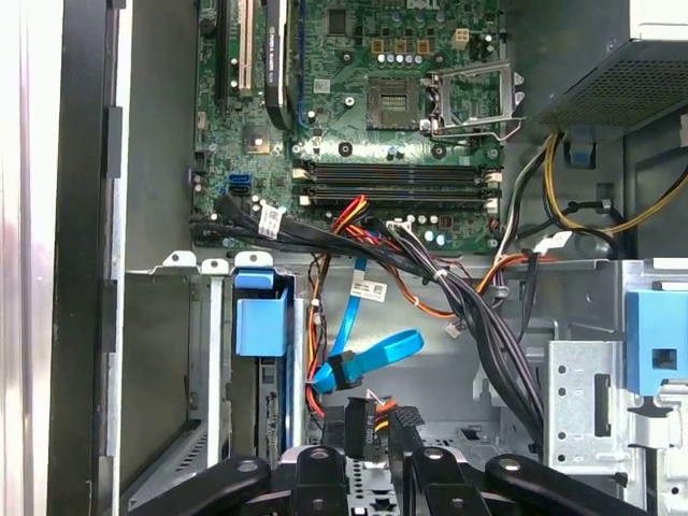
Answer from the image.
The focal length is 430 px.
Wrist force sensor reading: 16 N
Range to the point at column 92, row 190? A rough figure will do. Use a full sentence.
Answer: The z-distance from the camera to the point at column 92, row 190 is 18 cm.
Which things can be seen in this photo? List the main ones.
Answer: motherboard, wires, blue cable, metal brackets, gripper
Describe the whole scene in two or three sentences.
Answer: An open desktop computer case is seen from above, with a green circuit board at the top and bundles of black, orange and white wires running across the middle. A flat blue cable curls in the lower part of the case, and black gripper parts reach in from the bottom edge. Blue plastic pieces and bare metal brackets sit on both sides.
distance from camera to the point at column 424, row 305? A rough figure will do. Use a full sentence.
Answer: The distance from the camera to the point at column 424, row 305 is 33 cm.
What's the z-distance of the point at column 260, row 316 from the camera? A rough figure will do. Use a full sentence.
Answer: In camera coordinates, the point at column 260, row 316 has a depth of 20 cm.
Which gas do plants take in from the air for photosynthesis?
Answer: carbon dioxide
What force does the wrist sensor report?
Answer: 16 N
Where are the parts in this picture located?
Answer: They are inside an open metal computer case.
What depth does the camera see the point at column 219, row 290 at? A rough figure will do. Use a full sentence.
Answer: The distance from the camera to the point at column 219, row 290 is 20 cm.
